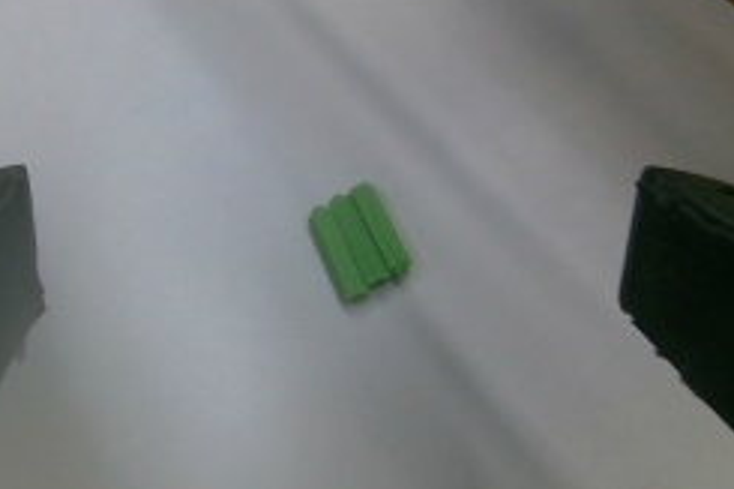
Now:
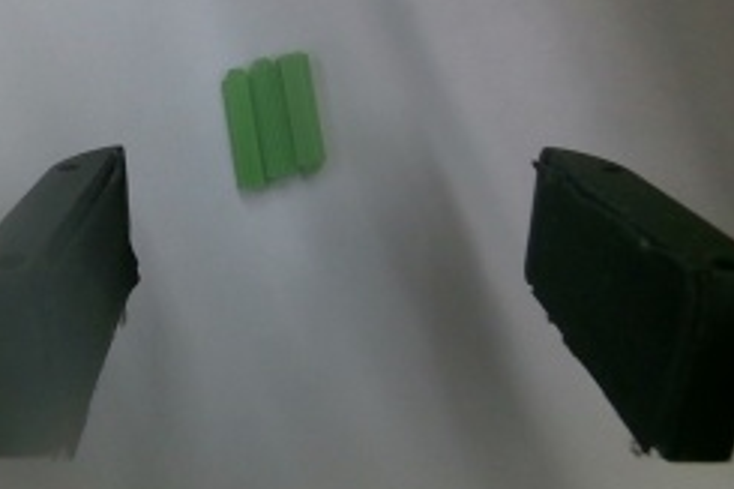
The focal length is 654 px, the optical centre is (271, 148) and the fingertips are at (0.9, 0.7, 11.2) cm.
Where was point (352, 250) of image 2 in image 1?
[457, 340]
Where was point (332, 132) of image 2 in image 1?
[409, 242]
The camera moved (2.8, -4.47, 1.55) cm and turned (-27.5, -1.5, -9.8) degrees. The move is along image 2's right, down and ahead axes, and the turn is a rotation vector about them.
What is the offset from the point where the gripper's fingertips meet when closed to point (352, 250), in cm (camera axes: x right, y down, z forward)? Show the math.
In image 1: (457, 340)
Lens distortion: small
Without the rotation = (457, 340) rotated by (27.5, 1.5, 9.8) degrees = (462, 51)
Disparity in y = 51 - 250 = -199 px
Pixels from centre = 51 - 148 = -97 px
Depth = (focal length · move down - pixels from centre · move ahead) / disparity = (654 · (-4.47) - (-97) · 1.55) / (-199) = (-2923.38 - (-150.35)) / (-199) = -2773.03 / (-199) = 13.9 cm
Right of the camera = (x - centre x) · depth / focal length = (352 - 271) · 13.9 / 654 = 1.7 cm
Down from the camera = (y - centre y) · depth / focal length = (250 - 148) · 13.9 / 654 = 2.2 cm
Offset = (right, down, depth) - fingertips = (1.7, 2.2, 13.9) - (0.9, 0.7, 11.2) = (0.8, 1.5, 2.7) cm
If I closed now, would that point be between the fingertips? no
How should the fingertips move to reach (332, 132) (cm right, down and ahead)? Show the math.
In image 1: (409, 242)
Lens distortion: small
Without the rotation = (409, 242) rotated by (27.5, 1.5, 9.8) degrees = (442, -54)
Disparity in y = -54 - 132 = -186 px
Pixels from centre = -54 - 148 = -202 px
Depth = (focal length · move down - pixels from centre · move ahead) / disparity = (654 · (-4.47) - (-202) · 1.55) / (-186) = (-2923.38 - (-313.1)) / (-186) = -2610.28 / (-186) = 14.0 cm
Right of the camera = (x - centre x) · depth / focal length = (332 - 271) · 14.0 / 654 = 1.3 cm
Down from the camera = (y - centre y) · depth / focal length = (132 - 148) · 14.0 / 654 = -0.3 cm
Offset = (right, down, depth) - fingertips = (1.3, -0.3, 14.0) - (0.9, 0.7, 11.2) = (0.4, -1.0, 2.8) cm
If I closed now, would that point be between the fingertips? no
